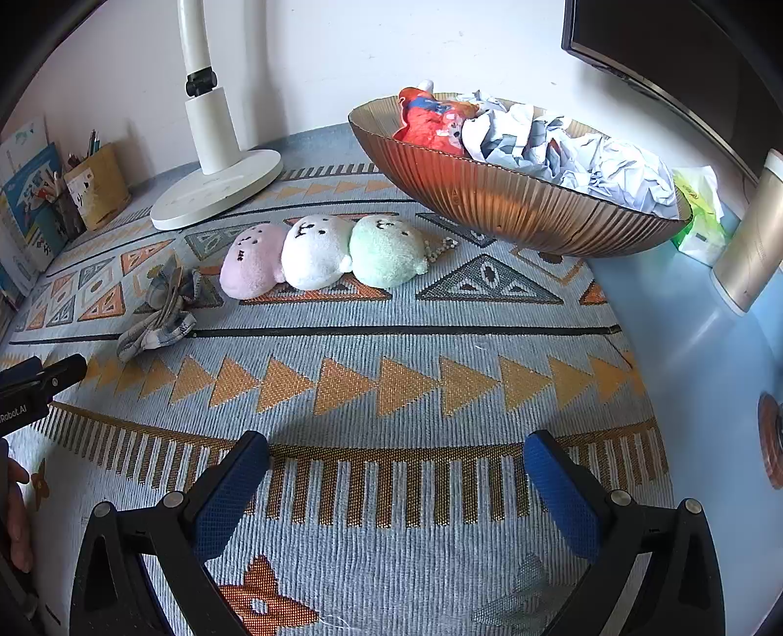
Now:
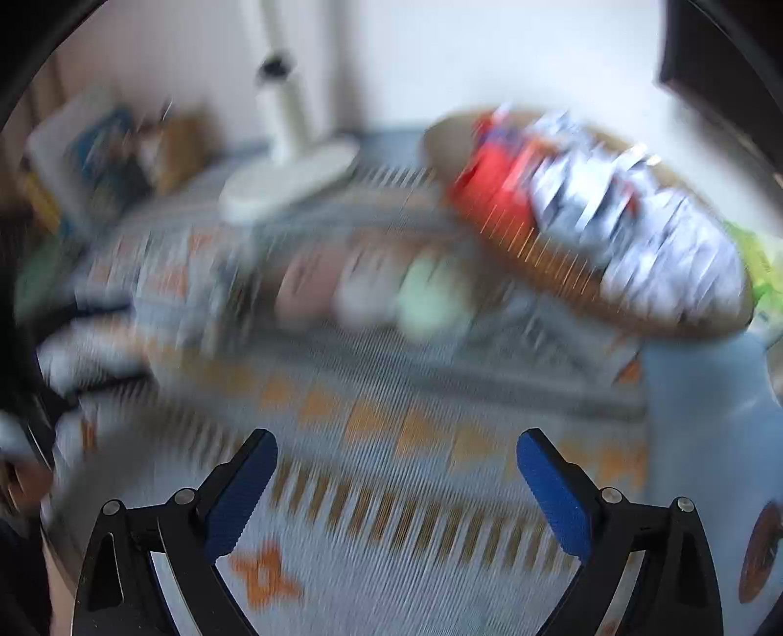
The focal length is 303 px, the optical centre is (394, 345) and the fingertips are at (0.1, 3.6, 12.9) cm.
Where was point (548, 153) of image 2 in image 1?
[471, 111]
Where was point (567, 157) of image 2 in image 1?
[489, 112]
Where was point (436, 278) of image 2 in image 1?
[383, 233]
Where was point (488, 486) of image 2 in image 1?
[494, 424]
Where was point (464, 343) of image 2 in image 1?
[423, 288]
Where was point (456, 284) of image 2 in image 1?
[403, 237]
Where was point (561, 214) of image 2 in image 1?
[496, 148]
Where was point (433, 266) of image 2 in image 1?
[377, 226]
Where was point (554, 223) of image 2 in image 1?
[491, 154]
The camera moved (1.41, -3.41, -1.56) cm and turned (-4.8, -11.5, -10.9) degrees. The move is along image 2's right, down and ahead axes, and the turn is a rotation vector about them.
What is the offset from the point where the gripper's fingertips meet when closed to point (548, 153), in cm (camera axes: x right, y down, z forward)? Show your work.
Match in image 1: (471, 111)
Lens distortion: too large to triangulate
Depth ≈ 12.7 cm
Right of the camera ≈ 8.5 cm
Down from the camera ≈ -10.6 cm
Offset = (right, down, depth) - fingertips = (8.5, -10.6, 12.7) - (0.1, 3.6, 12.9) = (8.4, -14.2, -0.2) cm
If I closed now, would that point be between the fingertips? no
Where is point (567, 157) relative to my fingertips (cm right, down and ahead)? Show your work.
Match in image 1: (489, 112)
Lens distortion: too large to triangulate
Depth ≈ 11.8 cm
Right of the camera ≈ 9.2 cm
Down from the camera ≈ -10.0 cm
Offset = (right, down, depth) - fingertips = (9.2, -10.0, 11.8) - (0.1, 3.6, 12.9) = (9.1, -13.6, -1.1) cm
If I closed now, would that point be between the fingertips? no
